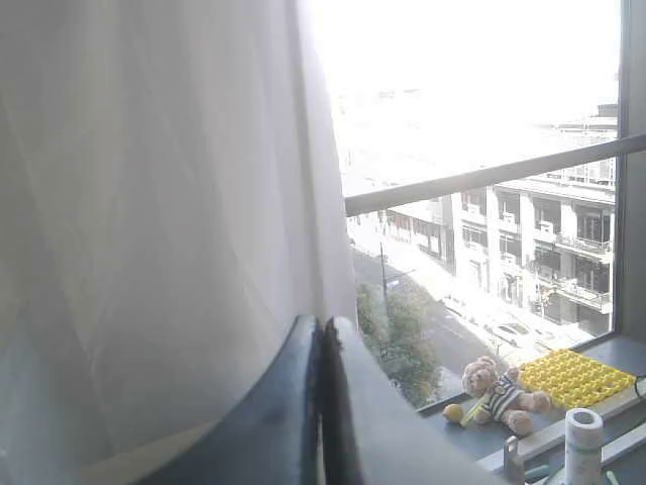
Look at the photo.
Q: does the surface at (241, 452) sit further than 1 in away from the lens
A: yes
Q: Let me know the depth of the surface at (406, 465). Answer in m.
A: about 0.063 m
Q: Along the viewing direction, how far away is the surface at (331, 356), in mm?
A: about 96 mm
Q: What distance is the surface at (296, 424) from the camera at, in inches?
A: about 2.8 in
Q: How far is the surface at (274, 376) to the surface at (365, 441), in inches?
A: about 0.9 in
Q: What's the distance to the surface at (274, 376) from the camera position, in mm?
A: about 87 mm
